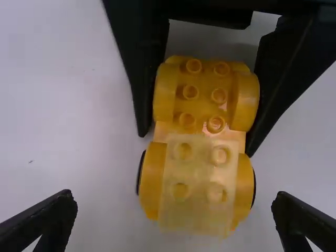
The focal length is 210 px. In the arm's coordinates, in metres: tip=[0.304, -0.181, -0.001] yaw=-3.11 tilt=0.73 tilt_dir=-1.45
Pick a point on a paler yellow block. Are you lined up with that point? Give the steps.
Paler yellow block: at (199, 182)
Spot straight below the gripper: (173, 202)
Gap right in the image ~ 0.011 m
Gap up in the image ~ 0.010 m
Image right, in the arm's axes = (cos(yaw), sin(yaw)) = (cos(-3.11), sin(-3.11)) = (-1.000, -0.032)
Image up, in the arm's axes = (-sin(yaw), cos(yaw)) = (0.032, -1.000)
Move = gap right * image right + gap up * image up = 0.011 * (-1.000, -0.032) + 0.010 * (0.032, -1.000) = (-0.011, -0.010) m
Goal = tip + move = (0.304, -0.181) + (-0.011, -0.010) = (0.293, -0.191) m
Length of the move = sqrt((-0.011)**2 + (-0.010)**2) = 0.015 m
Lined up (within 0.02 m)? 0.015 < 0.02, so yes
